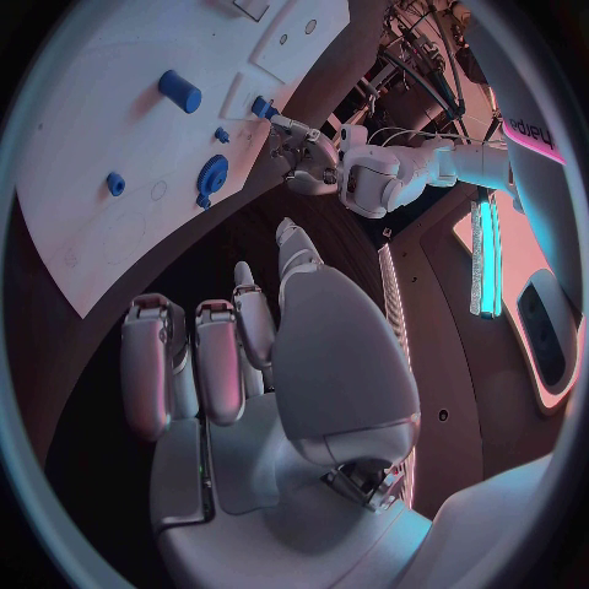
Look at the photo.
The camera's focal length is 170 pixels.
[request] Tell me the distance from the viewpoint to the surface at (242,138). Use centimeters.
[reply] 22.5 centimeters
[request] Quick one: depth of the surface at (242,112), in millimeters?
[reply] 167 millimeters
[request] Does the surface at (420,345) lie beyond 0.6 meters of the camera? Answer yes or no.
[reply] Yes
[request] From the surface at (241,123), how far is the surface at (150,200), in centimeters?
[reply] 15.8 centimeters
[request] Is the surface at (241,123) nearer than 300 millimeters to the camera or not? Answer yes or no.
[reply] Yes
